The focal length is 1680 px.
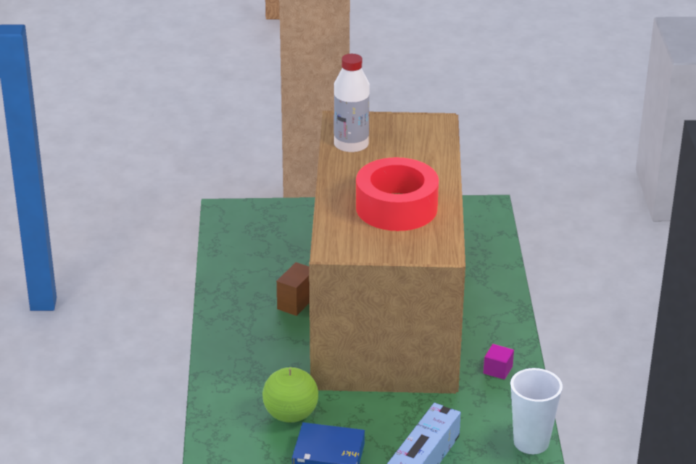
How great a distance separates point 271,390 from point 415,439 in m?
0.212

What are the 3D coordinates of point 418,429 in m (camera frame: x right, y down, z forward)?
(0.094, 0.264, 2.252)

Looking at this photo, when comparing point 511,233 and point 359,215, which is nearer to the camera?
point 359,215

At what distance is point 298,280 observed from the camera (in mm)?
2516

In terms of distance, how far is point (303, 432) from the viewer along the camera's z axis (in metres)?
2.276

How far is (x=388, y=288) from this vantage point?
2283mm

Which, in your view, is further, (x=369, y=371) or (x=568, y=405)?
(x=568, y=405)

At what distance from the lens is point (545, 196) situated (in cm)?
439.3

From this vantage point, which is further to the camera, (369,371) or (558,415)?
(558,415)

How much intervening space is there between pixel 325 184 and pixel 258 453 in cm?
40.6

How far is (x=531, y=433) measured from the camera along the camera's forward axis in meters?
2.256

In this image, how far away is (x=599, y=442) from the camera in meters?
3.607

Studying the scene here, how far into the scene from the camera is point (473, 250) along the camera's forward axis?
267.3 centimetres

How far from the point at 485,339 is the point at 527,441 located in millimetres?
254

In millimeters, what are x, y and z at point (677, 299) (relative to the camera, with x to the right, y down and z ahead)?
(551, 113, 2817)

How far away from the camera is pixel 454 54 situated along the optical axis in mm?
5025

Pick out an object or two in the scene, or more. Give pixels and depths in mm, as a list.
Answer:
- block (293,289): 2505 mm

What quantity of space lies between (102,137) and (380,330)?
2.443m
